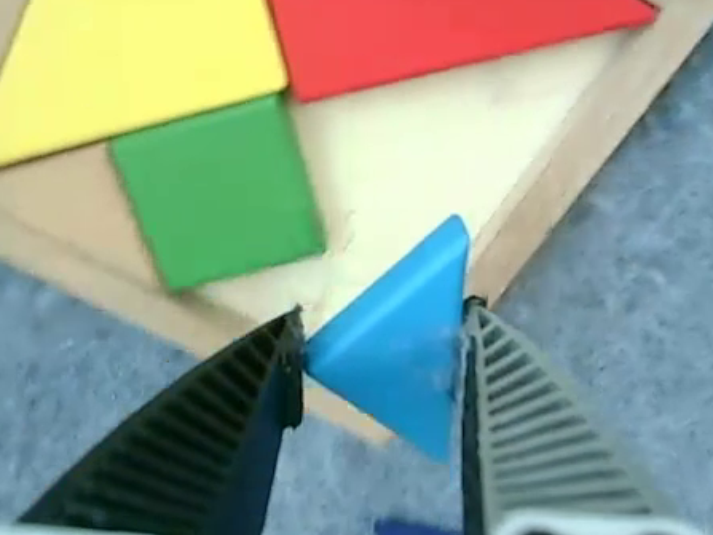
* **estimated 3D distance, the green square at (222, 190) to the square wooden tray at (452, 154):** 1.8 inches
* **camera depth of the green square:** 5.6 inches
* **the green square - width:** 1.4 inches
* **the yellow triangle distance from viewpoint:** 5.1 inches
